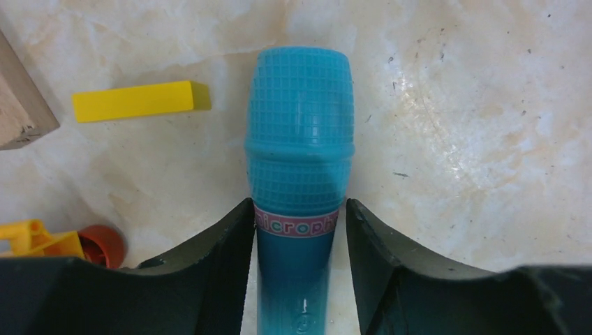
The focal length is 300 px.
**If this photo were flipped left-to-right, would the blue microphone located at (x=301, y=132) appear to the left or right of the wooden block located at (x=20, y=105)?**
left

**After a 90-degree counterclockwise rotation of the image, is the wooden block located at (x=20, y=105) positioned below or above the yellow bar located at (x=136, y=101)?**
below

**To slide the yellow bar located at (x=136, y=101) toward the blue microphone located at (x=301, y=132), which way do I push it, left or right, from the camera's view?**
right

